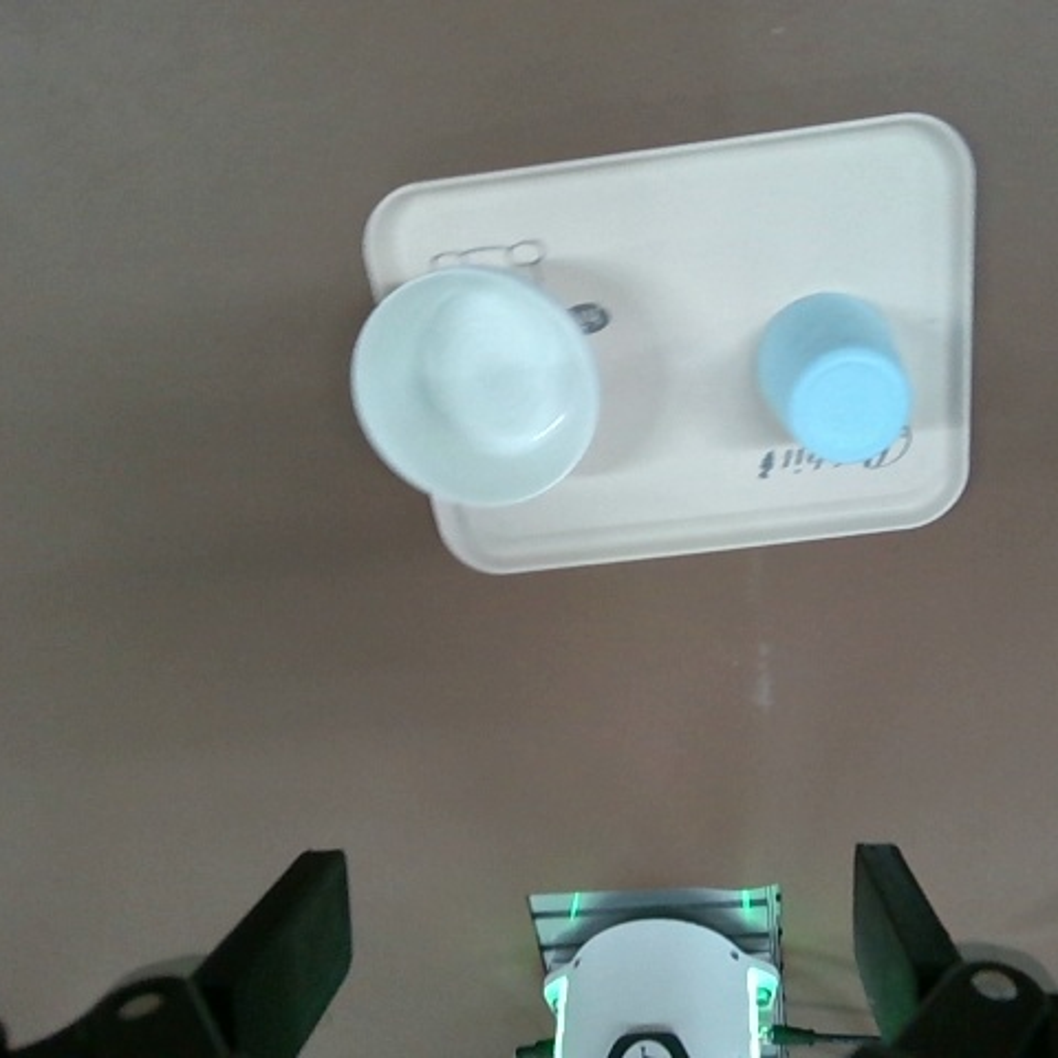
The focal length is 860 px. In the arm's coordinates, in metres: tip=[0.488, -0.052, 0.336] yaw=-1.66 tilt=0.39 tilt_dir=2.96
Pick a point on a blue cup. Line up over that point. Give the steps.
Blue cup: pixel (832, 373)
Spot straight below the gripper: (659, 369)
Error right in the picture ≈ 0.079 m
Error up in the picture ≈ 0.021 m
Picture right, in the arm's axes = (cos(yaw), sin(yaw)) = (cos(-1.66), sin(-1.66)) = (-0.089, -0.996)
Picture up, in the arm's axes = (-sin(yaw), cos(yaw)) = (0.996, -0.089)
Move = error right × picture right + error up × picture up = 0.079 × (-0.089, -0.996) + 0.021 × (0.996, -0.089) = (0.014, -0.081) m
Target = tip + move = (0.488, -0.052) + (0.014, -0.081) = (0.502, -0.133) m
Length of the move = √(0.014² + (-0.081)²) = 0.082 m
Already lined up (within 0.02 m)? 0.082 ≥ 0.02, so no
